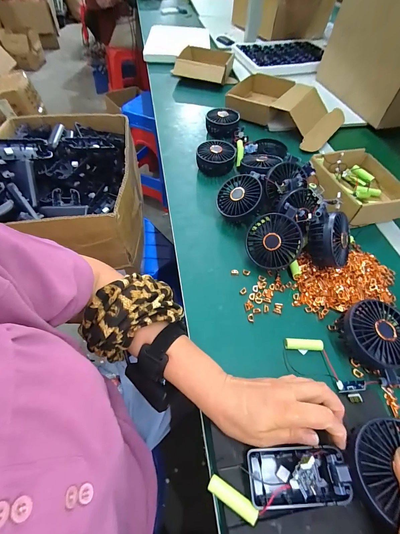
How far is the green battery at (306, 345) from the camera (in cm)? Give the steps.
Opposite edges: (284, 343), (323, 345)
Actual span: about 5.6 cm
Span in pixels = sqrt((323 - 284)^2 + (345 - 343)^2) = 39 px
Focal length: about 250 px
Depth = focal length * actual span / span in pixels = 250 * 5.6 / 39 = 35.9 cm
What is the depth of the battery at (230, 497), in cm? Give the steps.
Opposite edges: (210, 480), (257, 519)
Actual span: about 6.0 cm
Span in pixels = sqrt((257 - 210)^2 + (519 - 480)^2) = 61 px
Depth = focal length * actual span / span in pixels = 250 * 6.0 / 61 = 24.6 cm
